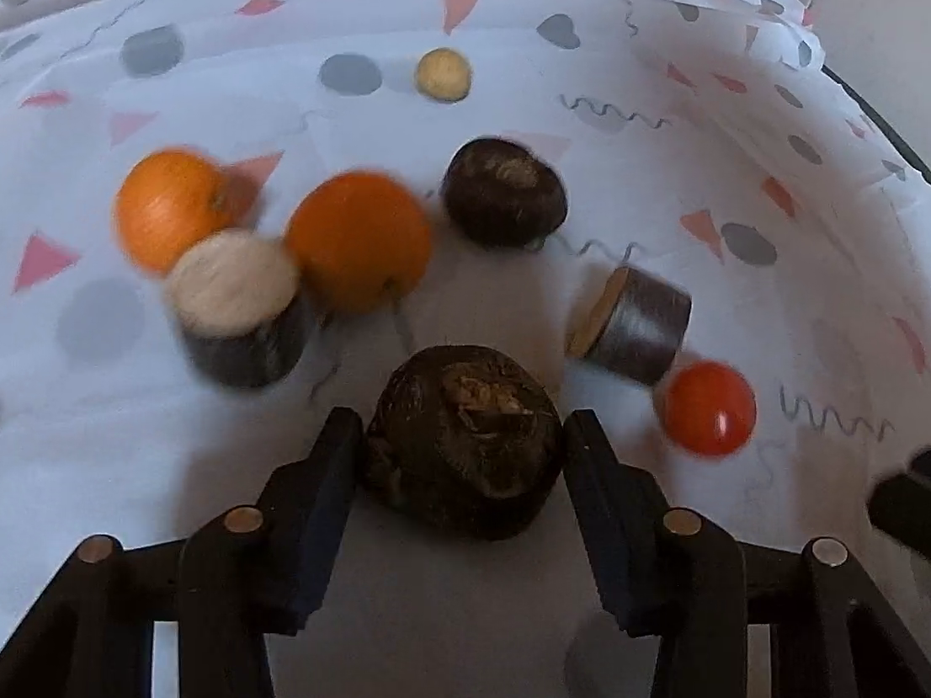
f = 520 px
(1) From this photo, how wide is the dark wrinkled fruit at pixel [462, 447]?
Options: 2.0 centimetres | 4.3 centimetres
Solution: 4.3 centimetres
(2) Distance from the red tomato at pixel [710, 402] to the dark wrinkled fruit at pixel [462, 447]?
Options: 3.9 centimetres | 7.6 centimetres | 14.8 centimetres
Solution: 7.6 centimetres
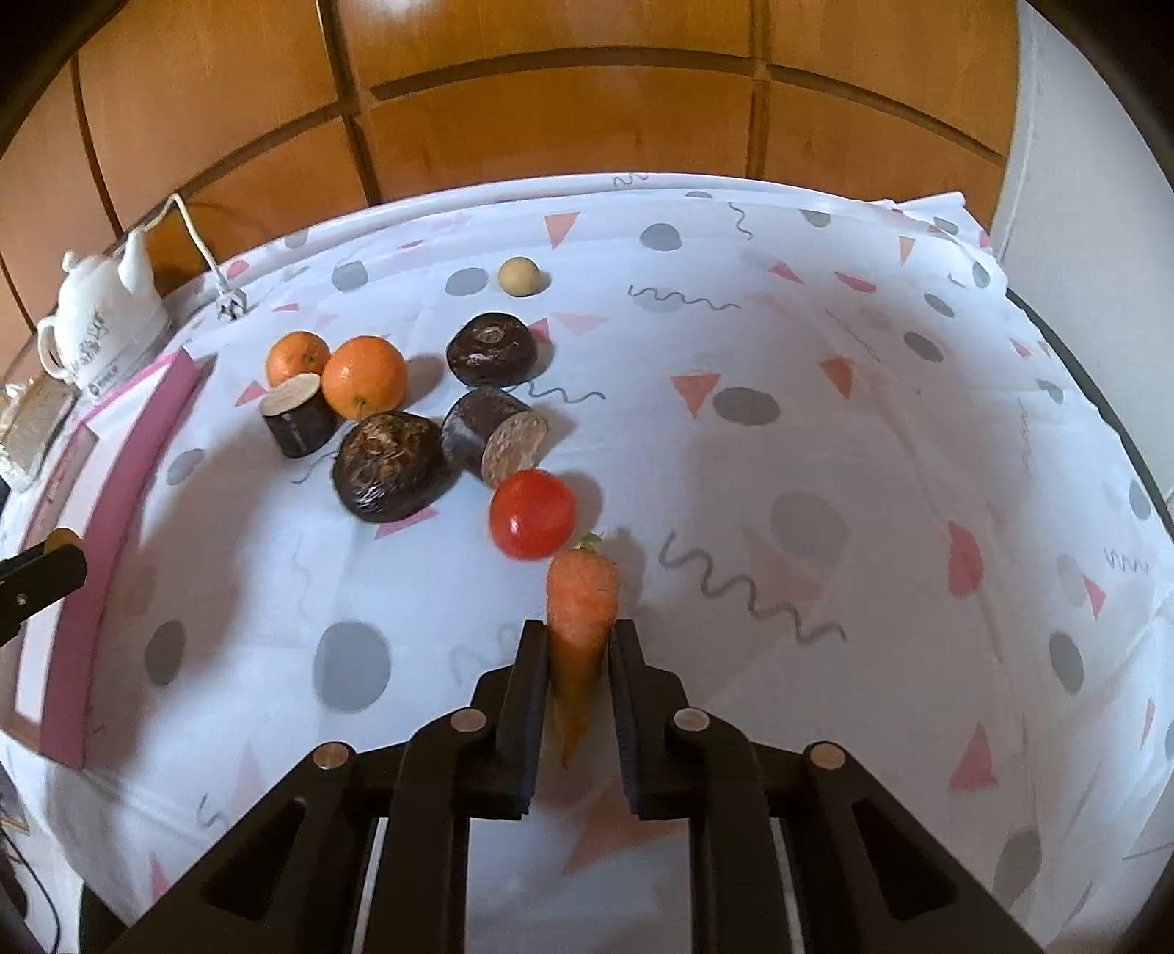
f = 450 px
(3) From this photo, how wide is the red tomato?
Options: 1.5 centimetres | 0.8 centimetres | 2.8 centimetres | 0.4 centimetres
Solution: 2.8 centimetres
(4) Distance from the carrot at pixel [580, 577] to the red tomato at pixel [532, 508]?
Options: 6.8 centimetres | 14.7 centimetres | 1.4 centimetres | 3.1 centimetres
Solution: 3.1 centimetres
